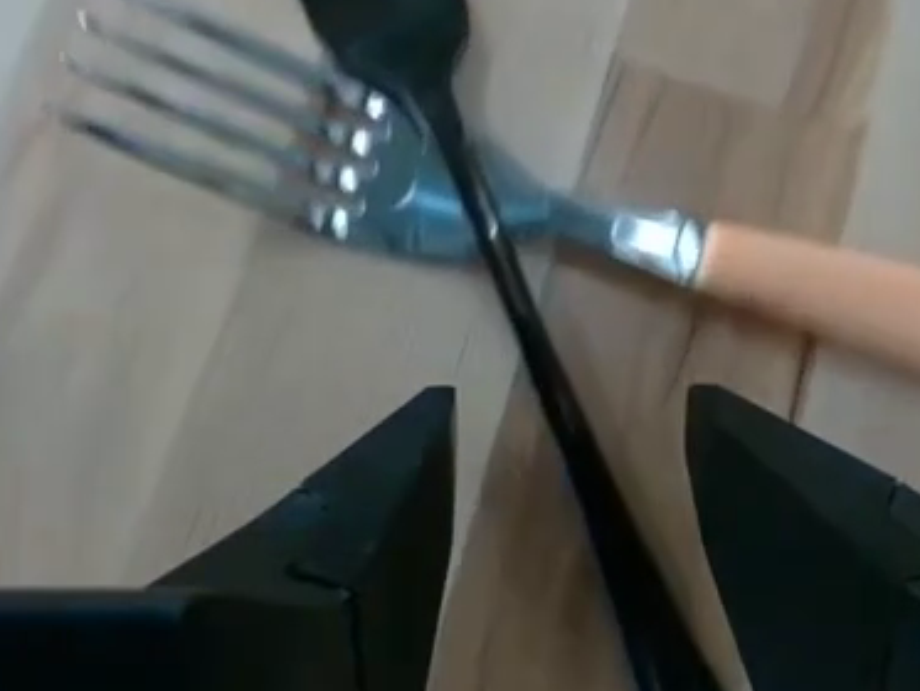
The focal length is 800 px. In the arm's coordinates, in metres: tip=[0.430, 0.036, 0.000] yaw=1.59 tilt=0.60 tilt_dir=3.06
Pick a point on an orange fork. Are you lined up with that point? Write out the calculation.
Orange fork: at (748, 280)
Spot straight below the gripper: (569, 430)
Offset right in the image ≈ 0.027 m
Offset up in the image ≈ 0.022 m
Image right, in the arm's axes = (cos(yaw), sin(yaw)) = (cos(1.59), sin(1.59)) = (-0.019, 1.000)
Image up, in the arm's axes = (-sin(yaw), cos(yaw)) = (-1.000, -0.019)
Move = offset right × image right + offset up × image up = 0.027 × (-0.019, 1.000) + 0.022 × (-1.000, -0.019) = (-0.023, 0.027) m
Goal = tip + move = (0.430, 0.036) + (-0.023, 0.027) = (0.407, 0.063) m
Distance to move = √((-0.023)² + 0.027²) = 0.035 m
Lined up (within 0.02 m)? 0.035 ≥ 0.02, so no
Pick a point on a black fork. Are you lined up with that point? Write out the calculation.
Black fork: at (450, 129)
Spot straight below the gripper: (569, 430)
Offset right in the image ≈ -0.018 m
Offset up in the image ≈ 0.047 m
Image right, in the arm's axes = (cos(yaw), sin(yaw)) = (cos(1.59), sin(1.59)) = (-0.019, 1.000)
Image up, in the arm's axes = (-sin(yaw), cos(yaw)) = (-1.000, -0.019)
Move = offset right × image right + offset up × image up = -0.018 × (-0.019, 1.000) + 0.047 × (-1.000, -0.019) = (-0.047, -0.019) m
Goal = tip + move = (0.430, 0.036) + (-0.047, -0.019) = (0.383, 0.017) m
Distance to move = √((-0.047)² + (-0.019)²) = 0.051 m
Lined up (within 0.02 m)? 0.051 ≥ 0.02, so no
